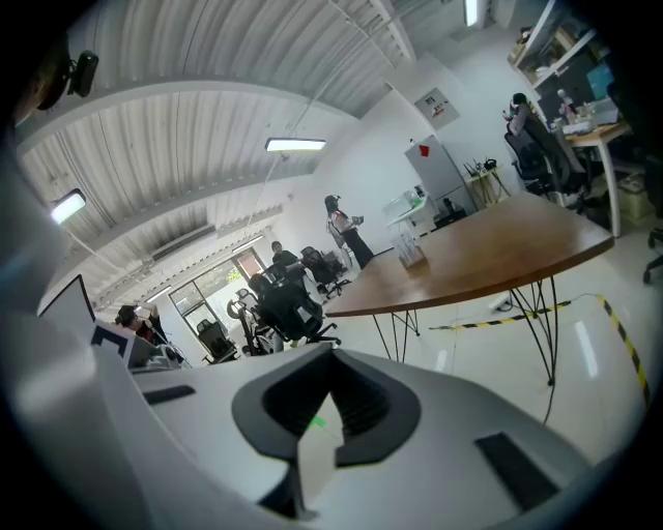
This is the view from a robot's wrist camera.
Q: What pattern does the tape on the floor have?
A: The floor tape has alternating yellow and black stripes.
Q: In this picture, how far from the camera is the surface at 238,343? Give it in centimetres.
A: In camera coordinates, the surface at 238,343 has a depth of 374 cm.
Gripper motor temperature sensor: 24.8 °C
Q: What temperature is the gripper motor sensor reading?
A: 24.8 °C
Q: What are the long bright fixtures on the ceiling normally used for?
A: Lighting the room
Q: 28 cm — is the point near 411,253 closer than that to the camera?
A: nope
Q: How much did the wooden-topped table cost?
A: The photo can't show what the table cost, so I can't tell.
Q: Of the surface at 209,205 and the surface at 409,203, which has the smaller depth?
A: In this photo, of the surface at 209,205 and the surface at 409,203, the one closer to the camera is the surface at 409,203.
